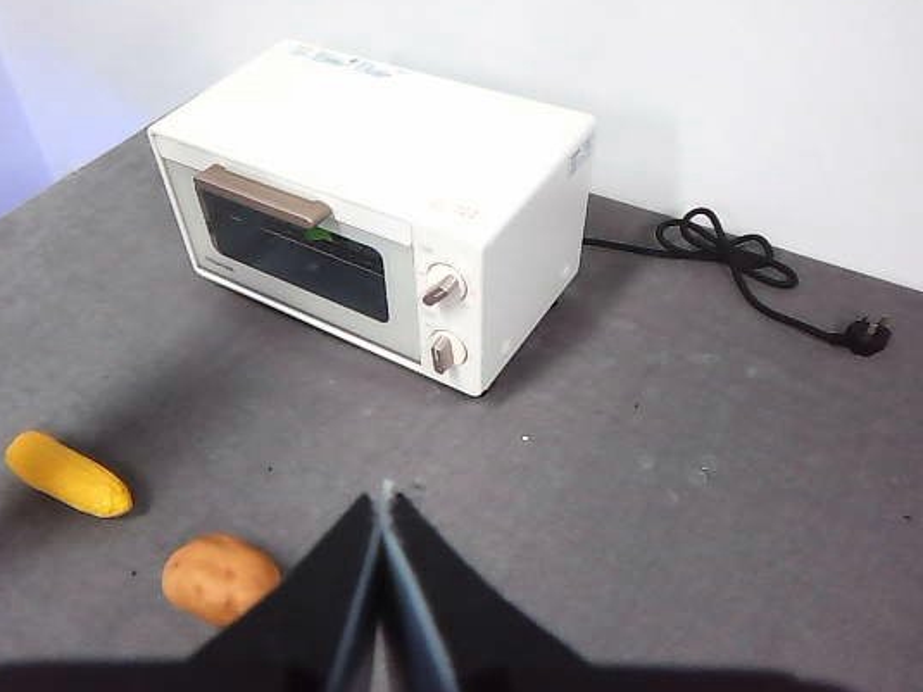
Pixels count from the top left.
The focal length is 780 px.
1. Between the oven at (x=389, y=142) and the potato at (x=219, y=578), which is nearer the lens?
the potato
